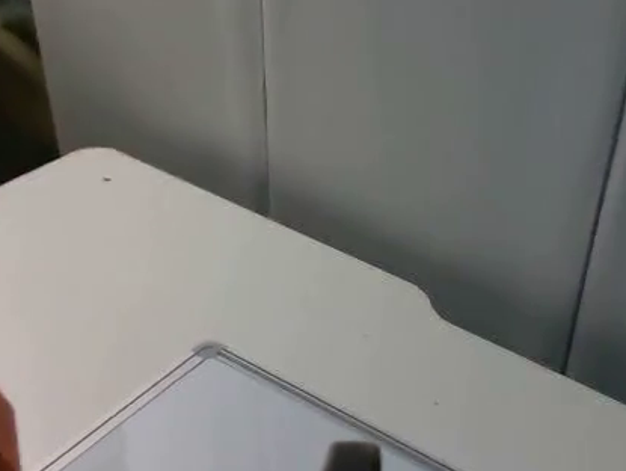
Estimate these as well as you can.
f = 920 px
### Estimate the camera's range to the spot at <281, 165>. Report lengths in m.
1.029 m

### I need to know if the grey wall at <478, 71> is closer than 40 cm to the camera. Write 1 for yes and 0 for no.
0

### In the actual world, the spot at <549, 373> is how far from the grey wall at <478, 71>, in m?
0.273 m

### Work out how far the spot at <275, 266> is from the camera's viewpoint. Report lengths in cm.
93.7 cm

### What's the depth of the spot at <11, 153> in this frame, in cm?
207.0 cm

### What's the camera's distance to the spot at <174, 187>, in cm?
106.2 cm

